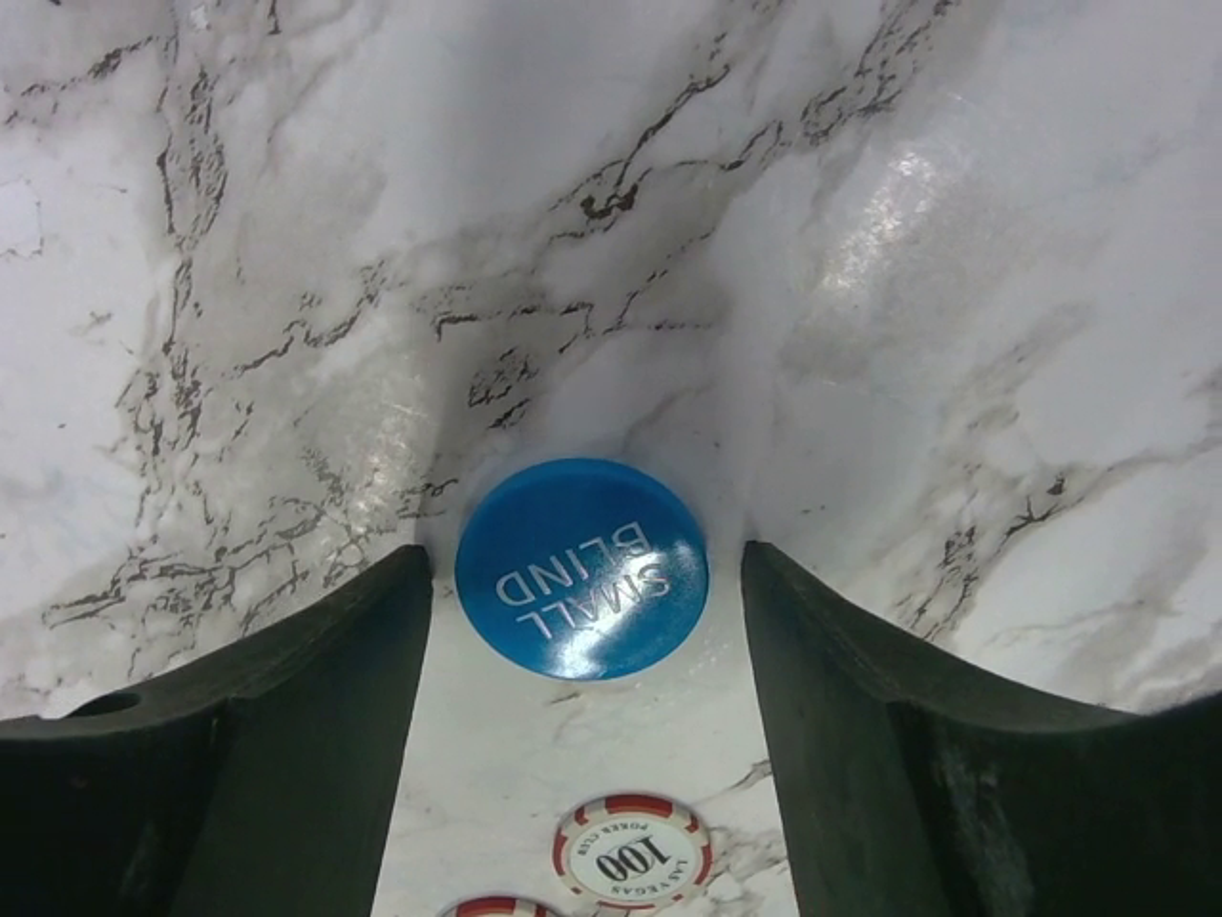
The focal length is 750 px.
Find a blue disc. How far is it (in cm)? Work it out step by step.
Position in the image: (583, 564)
Endpoints: (457, 569), (707, 569)
Span in pixels = 707 - 457 = 250 px
Physical span ≈ 4.9 cm
Depth = focal length · physical span / span in pixels = 750 · 4.9 / 250 = 14.7 cm
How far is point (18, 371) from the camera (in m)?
0.137
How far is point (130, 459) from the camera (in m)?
0.144
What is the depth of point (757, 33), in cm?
11.2
